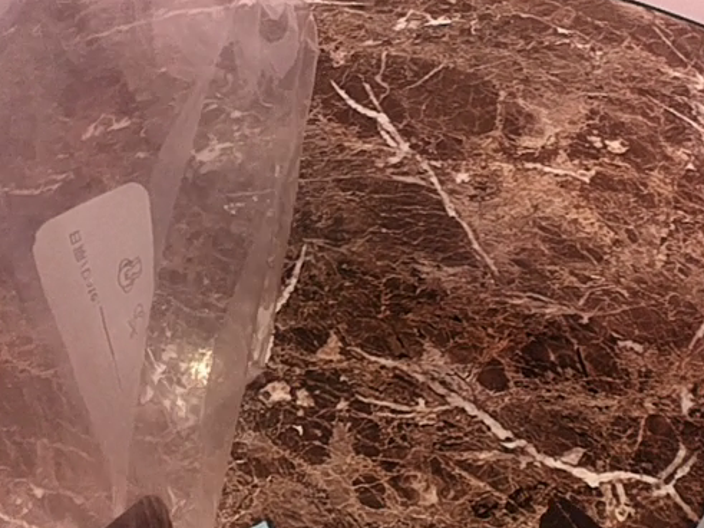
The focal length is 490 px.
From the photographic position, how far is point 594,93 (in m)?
0.299

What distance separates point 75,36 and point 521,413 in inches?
19.09

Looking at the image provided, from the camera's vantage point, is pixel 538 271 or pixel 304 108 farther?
pixel 304 108

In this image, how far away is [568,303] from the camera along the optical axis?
0.248m

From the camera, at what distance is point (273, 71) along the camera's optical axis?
332 millimetres

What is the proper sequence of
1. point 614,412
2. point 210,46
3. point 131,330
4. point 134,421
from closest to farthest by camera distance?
point 614,412 → point 134,421 → point 131,330 → point 210,46

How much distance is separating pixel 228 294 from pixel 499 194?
166mm

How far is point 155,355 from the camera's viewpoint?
10.27 inches

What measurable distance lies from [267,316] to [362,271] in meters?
0.057

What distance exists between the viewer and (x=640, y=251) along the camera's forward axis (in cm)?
25.4

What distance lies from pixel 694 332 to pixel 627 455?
0.083m

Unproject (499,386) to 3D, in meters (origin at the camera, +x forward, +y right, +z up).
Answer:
(0.236, 0.075, -0.062)

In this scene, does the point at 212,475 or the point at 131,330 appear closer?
the point at 212,475

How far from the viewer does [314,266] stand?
27.1 centimetres

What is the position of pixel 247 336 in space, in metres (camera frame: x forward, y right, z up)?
(0.260, -0.057, -0.039)

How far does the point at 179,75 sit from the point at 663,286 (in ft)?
1.186

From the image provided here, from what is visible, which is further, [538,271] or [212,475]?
[538,271]

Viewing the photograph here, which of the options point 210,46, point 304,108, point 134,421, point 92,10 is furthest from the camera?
point 92,10

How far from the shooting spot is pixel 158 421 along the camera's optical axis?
24.6 cm

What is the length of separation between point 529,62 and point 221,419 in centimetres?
30.6

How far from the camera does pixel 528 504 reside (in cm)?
21.1

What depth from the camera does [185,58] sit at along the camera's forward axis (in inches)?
13.77

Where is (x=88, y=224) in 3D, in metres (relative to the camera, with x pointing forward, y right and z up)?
(0.300, -0.179, 0.028)
